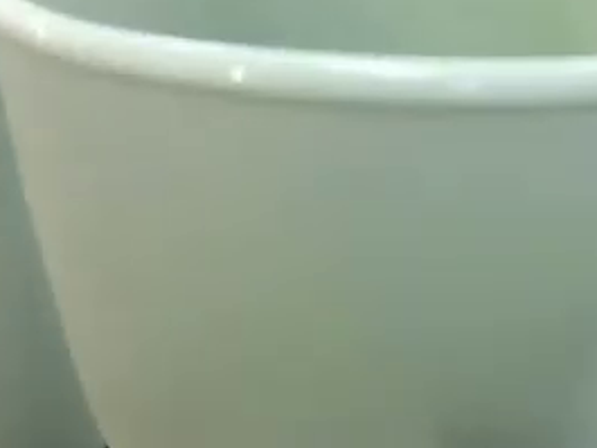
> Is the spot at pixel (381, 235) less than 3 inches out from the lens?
Yes.
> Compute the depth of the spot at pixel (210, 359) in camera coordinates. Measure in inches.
2.5 inches.
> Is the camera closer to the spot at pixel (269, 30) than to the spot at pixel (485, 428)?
No.
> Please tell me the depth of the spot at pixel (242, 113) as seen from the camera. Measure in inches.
2.0 inches.
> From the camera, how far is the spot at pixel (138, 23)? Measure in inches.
3.8 inches.
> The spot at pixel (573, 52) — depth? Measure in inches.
4.0 inches.
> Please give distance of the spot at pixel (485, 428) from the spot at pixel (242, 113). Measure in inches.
1.3 inches.
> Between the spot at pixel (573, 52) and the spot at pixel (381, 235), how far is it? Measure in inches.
2.4 inches.
